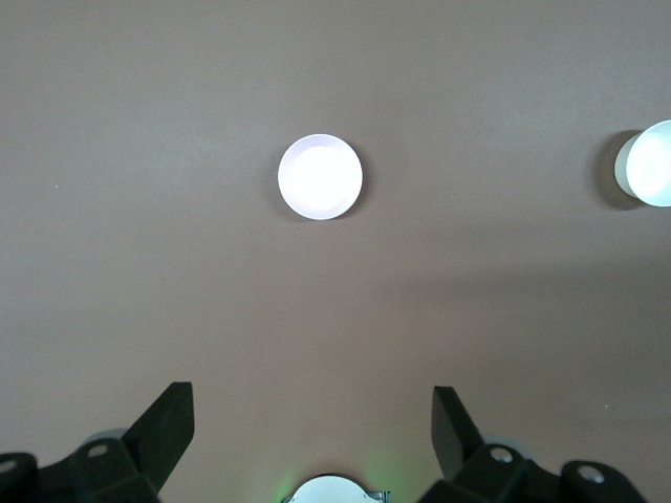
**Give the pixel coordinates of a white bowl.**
<647, 166>

